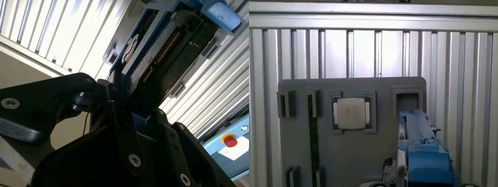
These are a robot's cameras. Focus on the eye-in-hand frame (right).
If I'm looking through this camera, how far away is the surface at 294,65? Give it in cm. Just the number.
37.5
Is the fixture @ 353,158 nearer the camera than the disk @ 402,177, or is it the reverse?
disk
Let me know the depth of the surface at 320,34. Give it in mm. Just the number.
366
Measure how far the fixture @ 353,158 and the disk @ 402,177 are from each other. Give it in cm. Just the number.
26.2
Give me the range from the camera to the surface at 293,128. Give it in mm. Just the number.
371
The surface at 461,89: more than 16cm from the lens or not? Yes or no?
Yes.
